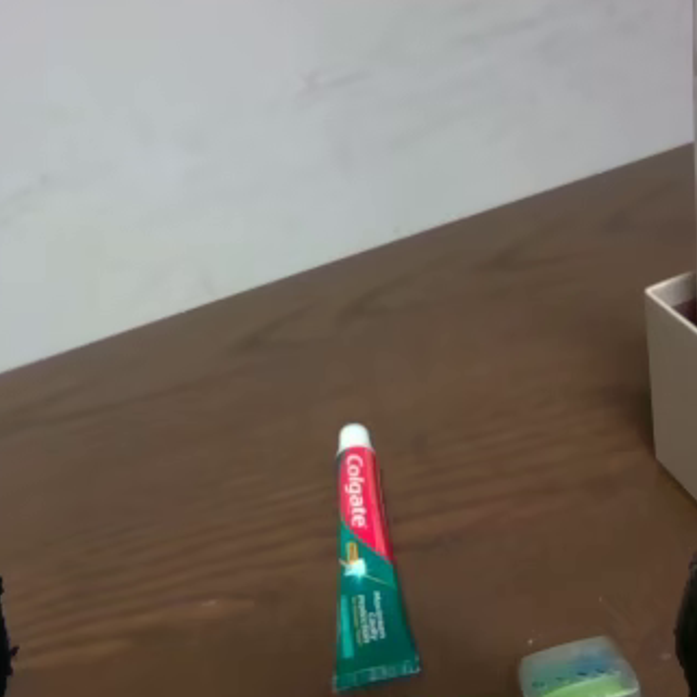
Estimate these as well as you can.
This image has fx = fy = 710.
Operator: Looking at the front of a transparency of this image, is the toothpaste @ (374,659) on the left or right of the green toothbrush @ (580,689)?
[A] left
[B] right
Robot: A
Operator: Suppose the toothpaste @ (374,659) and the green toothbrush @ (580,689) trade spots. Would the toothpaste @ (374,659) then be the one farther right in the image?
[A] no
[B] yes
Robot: B
